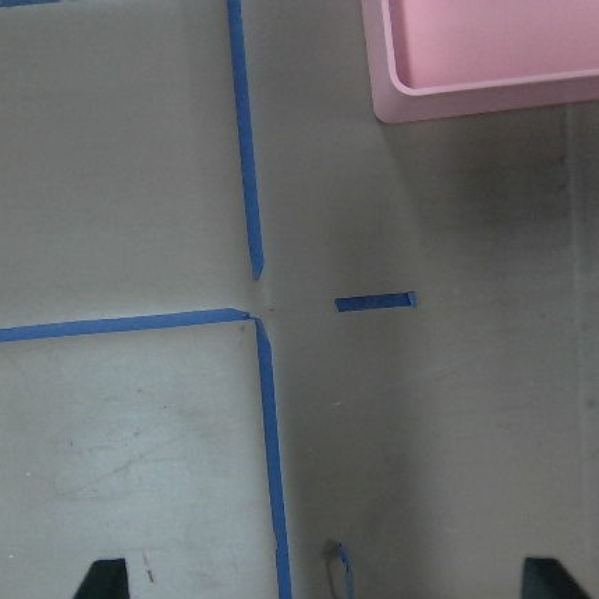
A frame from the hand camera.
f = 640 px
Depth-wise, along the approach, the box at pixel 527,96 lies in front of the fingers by eleven inches.
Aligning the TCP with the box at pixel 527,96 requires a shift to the right.
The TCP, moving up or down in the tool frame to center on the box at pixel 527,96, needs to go seven inches up.
